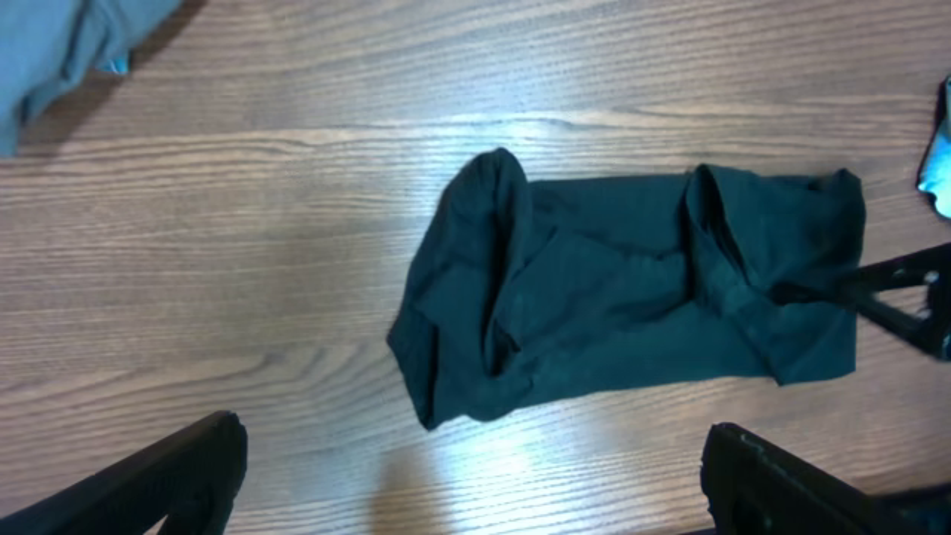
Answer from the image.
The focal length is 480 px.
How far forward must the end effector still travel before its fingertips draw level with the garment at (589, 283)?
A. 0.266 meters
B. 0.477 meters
A.

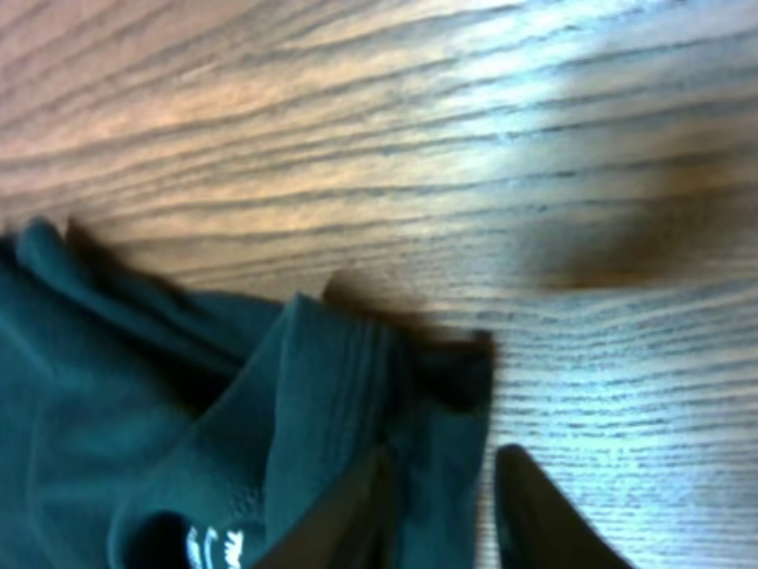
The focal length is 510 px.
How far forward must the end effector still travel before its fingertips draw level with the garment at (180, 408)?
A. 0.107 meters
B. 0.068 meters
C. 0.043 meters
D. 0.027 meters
C.

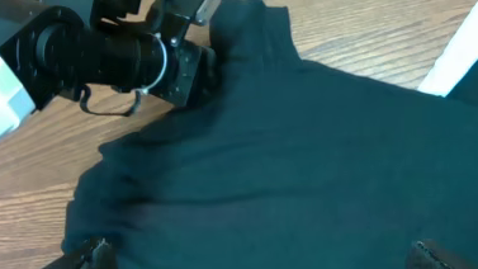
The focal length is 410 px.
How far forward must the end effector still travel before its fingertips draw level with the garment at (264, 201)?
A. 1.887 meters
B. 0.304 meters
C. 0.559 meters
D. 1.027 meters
B.

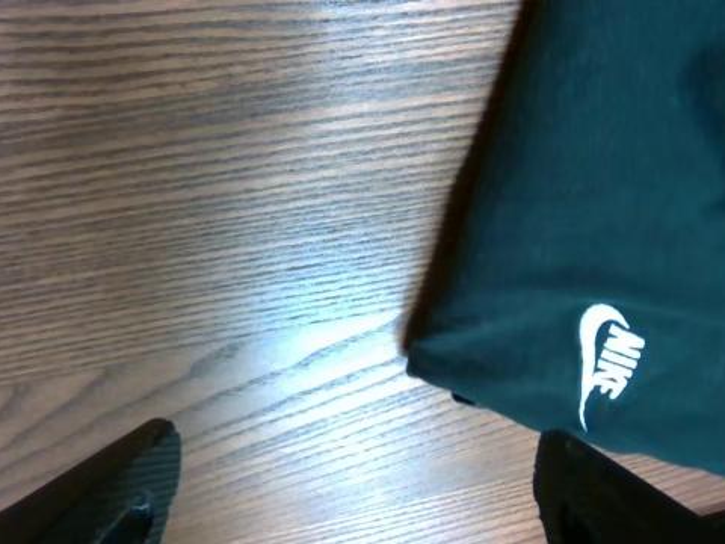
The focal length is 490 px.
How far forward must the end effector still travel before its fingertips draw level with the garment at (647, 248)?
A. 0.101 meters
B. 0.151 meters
A.

